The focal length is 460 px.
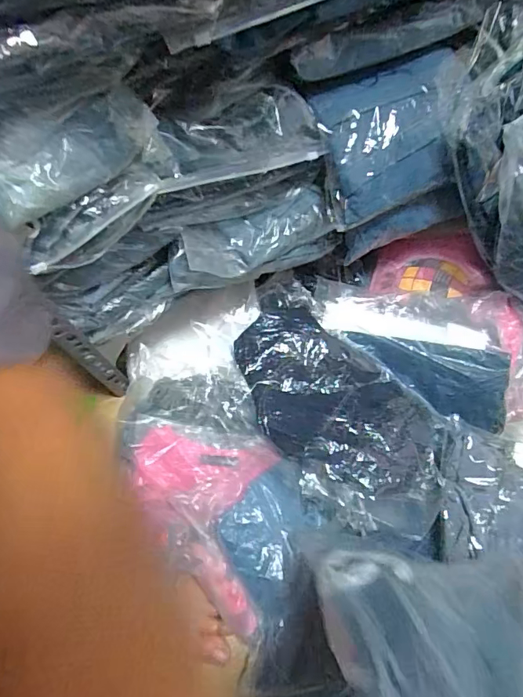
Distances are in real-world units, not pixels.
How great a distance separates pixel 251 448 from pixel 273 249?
0.244 metres

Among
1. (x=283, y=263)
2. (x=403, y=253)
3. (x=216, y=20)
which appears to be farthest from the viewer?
(x=403, y=253)

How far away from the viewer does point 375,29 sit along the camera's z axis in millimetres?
444

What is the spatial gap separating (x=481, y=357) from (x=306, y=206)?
292 mm

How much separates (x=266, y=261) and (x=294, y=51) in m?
0.207

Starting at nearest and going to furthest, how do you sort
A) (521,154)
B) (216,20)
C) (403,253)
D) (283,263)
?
(216,20), (521,154), (283,263), (403,253)

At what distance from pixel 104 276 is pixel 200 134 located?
0.559 ft

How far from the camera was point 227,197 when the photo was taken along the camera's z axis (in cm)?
48.0

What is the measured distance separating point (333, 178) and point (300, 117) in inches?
2.77

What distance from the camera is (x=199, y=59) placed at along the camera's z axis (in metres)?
0.391

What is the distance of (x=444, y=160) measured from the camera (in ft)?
1.612

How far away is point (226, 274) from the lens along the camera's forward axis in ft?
1.695

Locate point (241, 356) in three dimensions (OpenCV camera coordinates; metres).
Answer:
(-0.024, 0.009, 0.575)

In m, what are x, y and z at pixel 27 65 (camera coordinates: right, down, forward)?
(-0.161, -0.196, 0.323)

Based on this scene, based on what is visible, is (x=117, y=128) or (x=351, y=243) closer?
(x=117, y=128)

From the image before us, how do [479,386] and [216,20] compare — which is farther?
[479,386]

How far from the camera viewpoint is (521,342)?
0.576 meters

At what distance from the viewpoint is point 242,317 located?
655 millimetres

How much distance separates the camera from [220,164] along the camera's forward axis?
0.442 meters

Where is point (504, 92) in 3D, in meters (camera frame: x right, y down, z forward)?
(0.263, -0.276, 0.476)

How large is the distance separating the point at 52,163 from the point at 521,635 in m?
0.542

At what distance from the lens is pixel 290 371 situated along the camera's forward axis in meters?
0.572

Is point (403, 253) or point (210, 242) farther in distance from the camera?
point (403, 253)
